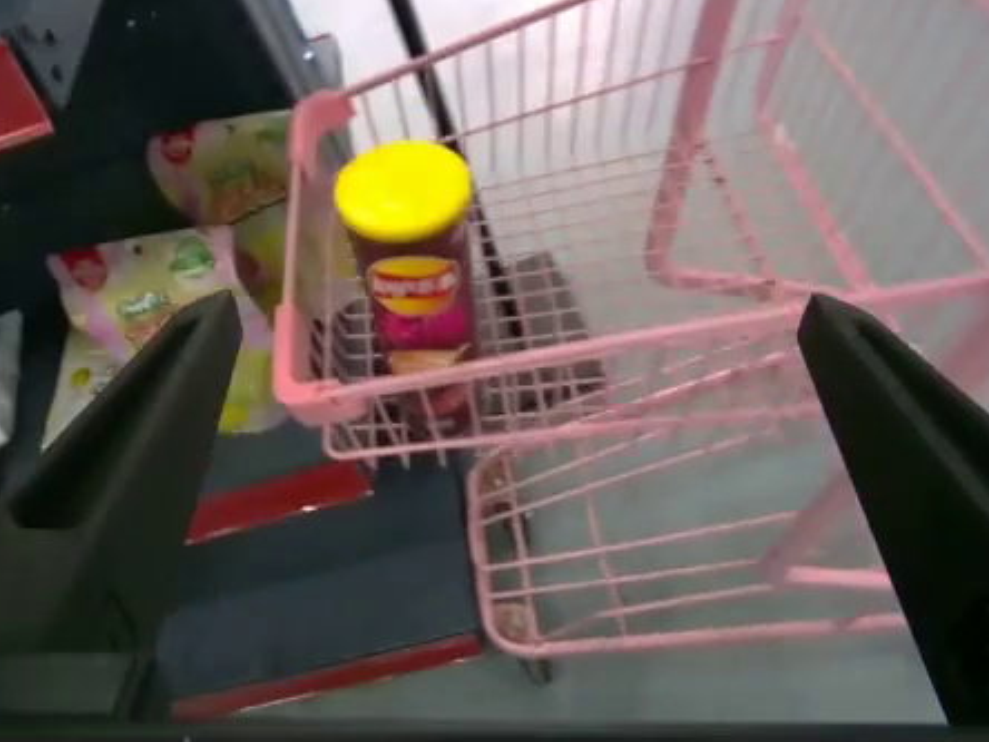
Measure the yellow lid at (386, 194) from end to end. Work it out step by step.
Actual size ≈ 6.7 cm
Opposite edges: (336, 203), (468, 181)
Apparent size = √((468 - 336)² + (203 - 181)²) = 134 px
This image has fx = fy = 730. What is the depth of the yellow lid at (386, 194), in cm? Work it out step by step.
Depth = focal length · actual size / apparent size = 730 · 6.7 / 134 = 36.5 cm
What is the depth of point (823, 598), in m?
0.941
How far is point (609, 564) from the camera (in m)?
1.026
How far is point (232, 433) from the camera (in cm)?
67.8
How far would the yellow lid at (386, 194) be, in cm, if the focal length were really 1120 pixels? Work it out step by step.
Depth = focal length · actual size / apparent size = 1120 · 6.7 / 134 = 56.0 cm
